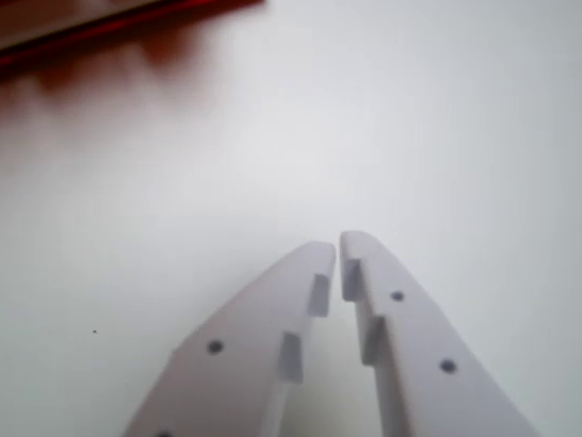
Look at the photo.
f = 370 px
distance from camera to the surface at (257,176) in cm? -> approximately 10.9 cm
What's the camera depth reading for the surface at (204,79) in cm? -> approximately 11.1 cm
Is the surface at (126,81) out past 5 cm from the camera? -> yes
The surface at (183,190) — depth in cm? -> approximately 10.6 cm
Guess how far the surface at (46,69) is from the lens. [cm] -> approximately 10.7 cm
What's the distance to the surface at (558,407) from the camera position in cm? -> approximately 10.8 cm
